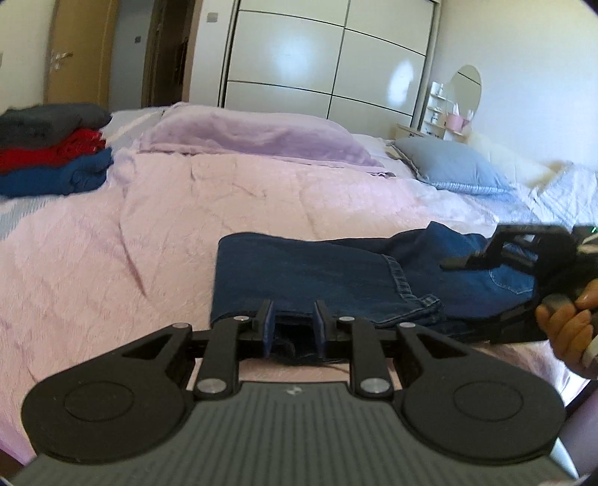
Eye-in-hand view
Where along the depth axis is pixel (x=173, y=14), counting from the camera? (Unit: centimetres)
224.7 cm
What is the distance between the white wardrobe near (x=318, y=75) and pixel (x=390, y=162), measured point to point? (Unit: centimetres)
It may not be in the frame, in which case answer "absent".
147.0 cm
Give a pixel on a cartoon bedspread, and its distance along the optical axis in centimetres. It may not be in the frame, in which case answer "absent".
absent
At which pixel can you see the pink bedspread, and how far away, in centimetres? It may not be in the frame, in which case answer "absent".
(x=112, y=243), 28.6 cm
